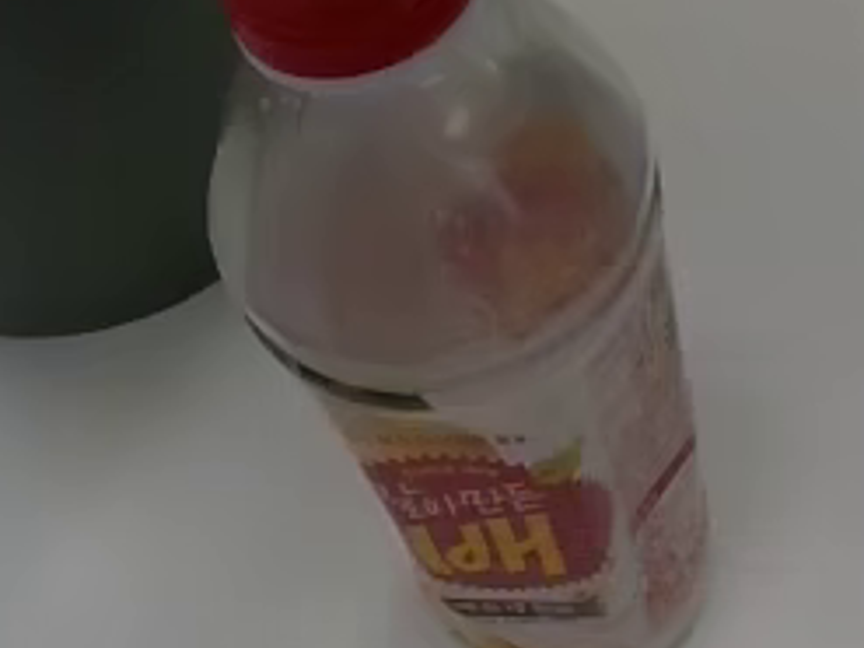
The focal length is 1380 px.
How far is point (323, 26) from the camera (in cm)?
15.8
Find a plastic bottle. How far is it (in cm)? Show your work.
Pixel: (463, 260)
Edge pixels: (267, 346), (632, 99)
Apparent span = √((632 − 267)² + (346 − 99)²) = 441 px
Actual span ≈ 6.4 cm
Depth = focal length × actual span ÷ apparent span = 1380 × 6.4 ÷ 441 = 20.0 cm
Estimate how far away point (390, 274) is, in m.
0.18
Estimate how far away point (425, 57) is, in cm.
16.8
